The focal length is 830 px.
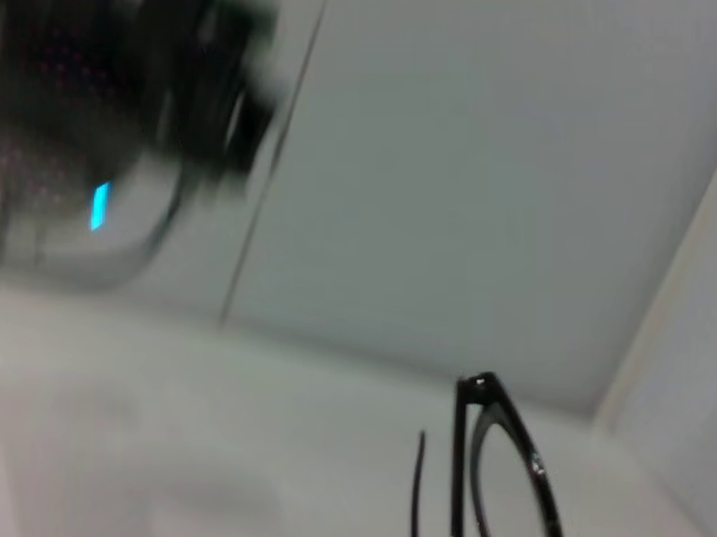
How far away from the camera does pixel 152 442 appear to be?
0.49 metres

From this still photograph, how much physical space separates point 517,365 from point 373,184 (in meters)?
0.21

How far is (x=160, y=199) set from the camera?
668mm

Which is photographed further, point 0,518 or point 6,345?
point 6,345

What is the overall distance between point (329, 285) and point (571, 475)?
241 mm

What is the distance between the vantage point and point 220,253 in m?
0.68

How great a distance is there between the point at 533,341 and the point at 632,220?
134 millimetres

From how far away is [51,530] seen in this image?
0.39m

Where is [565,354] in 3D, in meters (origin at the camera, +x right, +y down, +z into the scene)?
(0.185, 0.077, 0.746)

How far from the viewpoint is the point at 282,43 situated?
2.067 feet

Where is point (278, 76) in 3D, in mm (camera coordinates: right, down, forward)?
(-61, -146, 637)

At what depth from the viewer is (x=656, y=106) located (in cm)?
69.0

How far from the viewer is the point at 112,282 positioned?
67.5 centimetres

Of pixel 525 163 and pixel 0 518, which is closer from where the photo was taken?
pixel 0 518

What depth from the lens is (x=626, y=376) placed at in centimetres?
73.8

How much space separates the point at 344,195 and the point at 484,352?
0.19 m

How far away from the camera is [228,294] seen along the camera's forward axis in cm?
68.7

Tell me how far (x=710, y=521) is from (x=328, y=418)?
28.3 cm

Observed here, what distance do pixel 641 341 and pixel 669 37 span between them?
25.6cm

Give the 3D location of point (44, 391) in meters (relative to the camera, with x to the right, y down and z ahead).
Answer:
(-0.188, 0.074, 0.507)
